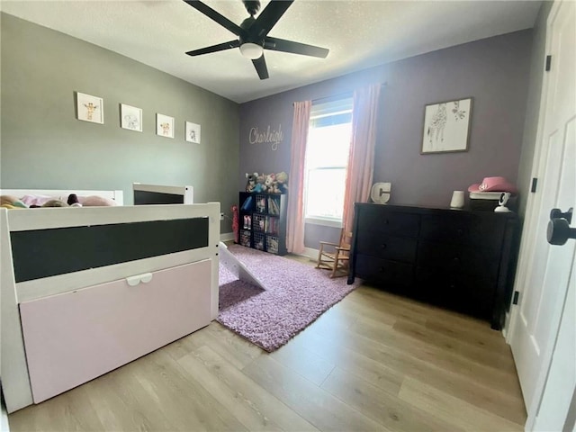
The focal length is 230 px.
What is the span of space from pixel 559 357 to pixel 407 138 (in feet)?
7.66

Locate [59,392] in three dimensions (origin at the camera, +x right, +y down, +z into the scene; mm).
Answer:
(-1028, 797, 1021)

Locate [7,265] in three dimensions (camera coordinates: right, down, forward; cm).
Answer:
(-108, 19, 87)

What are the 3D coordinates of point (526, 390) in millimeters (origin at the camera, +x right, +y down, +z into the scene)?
(1124, 822, 1069)

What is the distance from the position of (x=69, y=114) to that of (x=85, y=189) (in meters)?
0.78

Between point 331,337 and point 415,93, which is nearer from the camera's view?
point 331,337

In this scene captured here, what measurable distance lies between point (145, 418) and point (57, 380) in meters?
0.45

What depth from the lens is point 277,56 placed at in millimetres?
2502

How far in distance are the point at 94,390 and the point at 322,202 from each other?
9.16ft

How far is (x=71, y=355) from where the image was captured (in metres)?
1.04

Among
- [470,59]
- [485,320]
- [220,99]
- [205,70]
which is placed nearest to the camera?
[485,320]

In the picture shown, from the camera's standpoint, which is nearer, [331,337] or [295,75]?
[331,337]

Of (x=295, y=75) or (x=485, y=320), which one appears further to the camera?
(x=295, y=75)

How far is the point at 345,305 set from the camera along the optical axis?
1.95 m

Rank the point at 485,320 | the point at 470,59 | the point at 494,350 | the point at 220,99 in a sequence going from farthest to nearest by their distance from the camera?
the point at 220,99 → the point at 470,59 → the point at 485,320 → the point at 494,350

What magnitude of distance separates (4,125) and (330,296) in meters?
3.32

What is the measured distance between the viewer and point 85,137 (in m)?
2.48

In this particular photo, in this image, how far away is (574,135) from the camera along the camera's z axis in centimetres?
95

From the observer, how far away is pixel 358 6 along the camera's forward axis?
1.75m

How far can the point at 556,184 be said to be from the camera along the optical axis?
1094 mm

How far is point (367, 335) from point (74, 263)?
1.71m

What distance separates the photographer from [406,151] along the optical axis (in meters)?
2.49

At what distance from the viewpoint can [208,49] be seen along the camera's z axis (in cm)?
196
